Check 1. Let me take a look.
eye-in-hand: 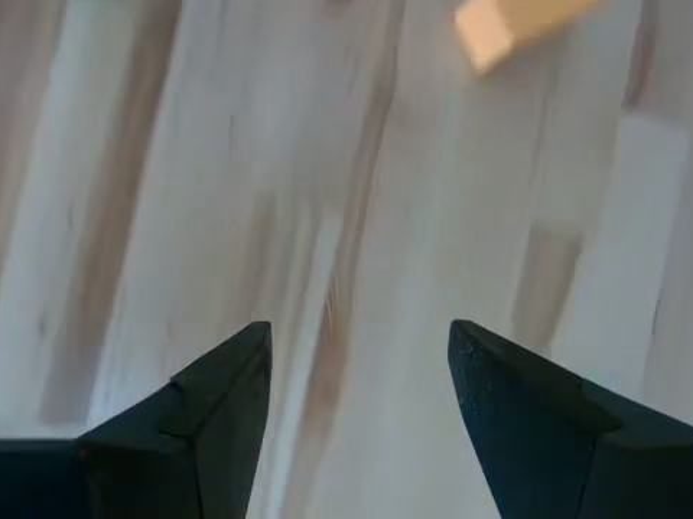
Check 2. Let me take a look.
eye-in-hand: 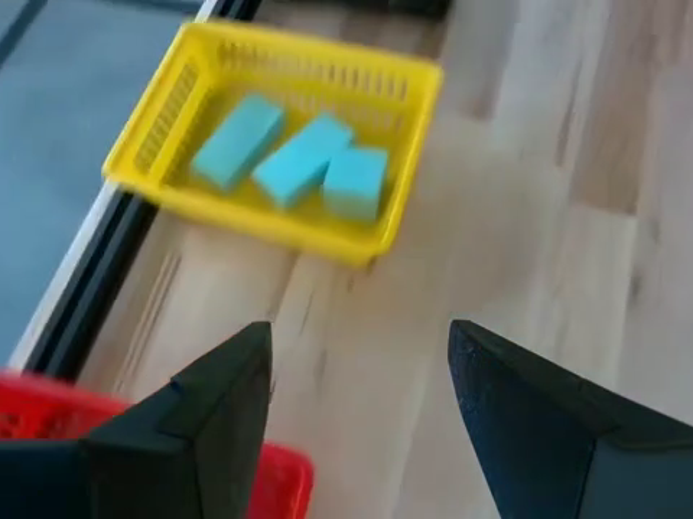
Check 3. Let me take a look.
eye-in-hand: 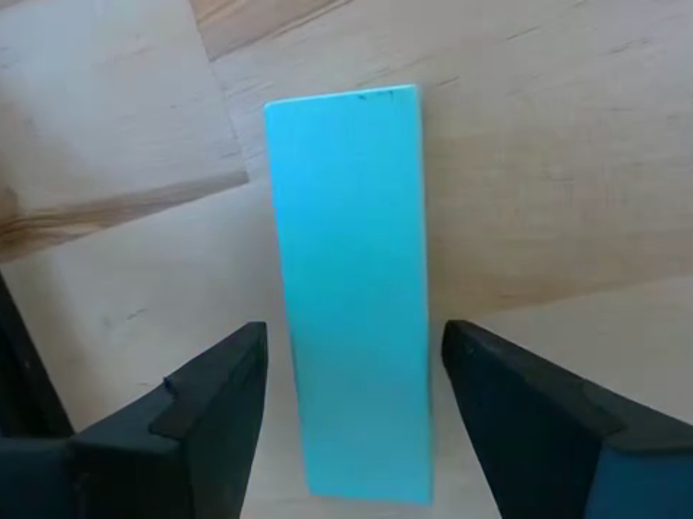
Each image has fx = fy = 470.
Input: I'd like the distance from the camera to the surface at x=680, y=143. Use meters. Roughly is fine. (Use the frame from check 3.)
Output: 0.09
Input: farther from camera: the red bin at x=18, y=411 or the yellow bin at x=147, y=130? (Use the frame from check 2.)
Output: yellow bin
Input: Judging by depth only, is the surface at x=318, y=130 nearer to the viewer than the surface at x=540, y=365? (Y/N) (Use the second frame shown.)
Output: N
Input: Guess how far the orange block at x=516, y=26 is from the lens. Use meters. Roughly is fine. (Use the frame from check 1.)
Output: 0.21
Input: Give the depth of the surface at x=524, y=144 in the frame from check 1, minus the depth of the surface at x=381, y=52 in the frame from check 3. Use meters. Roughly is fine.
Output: 0.15
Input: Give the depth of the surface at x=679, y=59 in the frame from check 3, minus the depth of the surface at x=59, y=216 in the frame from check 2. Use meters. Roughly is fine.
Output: -0.95
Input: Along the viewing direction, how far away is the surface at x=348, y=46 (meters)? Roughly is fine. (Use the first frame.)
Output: 0.22
